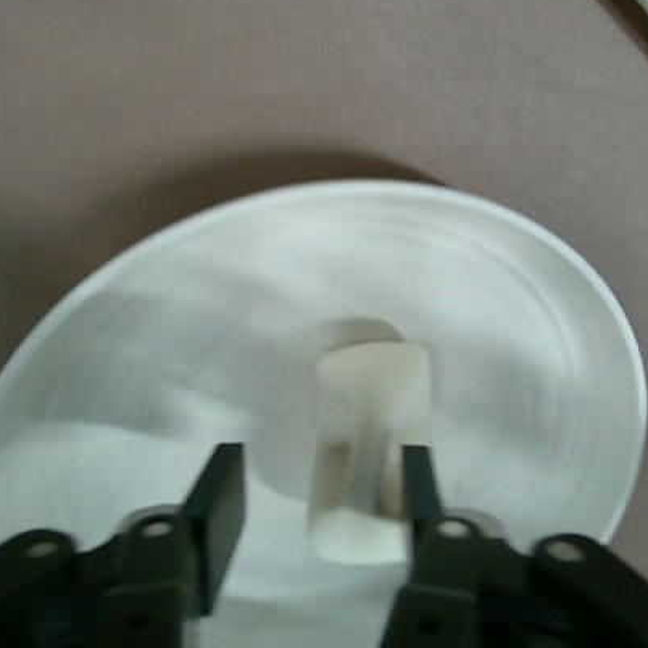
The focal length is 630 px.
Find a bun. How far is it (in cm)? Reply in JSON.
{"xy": [363, 432], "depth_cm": 15.6}
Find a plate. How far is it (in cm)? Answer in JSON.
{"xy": [486, 294], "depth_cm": 16.6}
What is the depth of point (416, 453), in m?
0.15
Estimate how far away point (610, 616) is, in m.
0.09
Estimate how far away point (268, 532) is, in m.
0.19
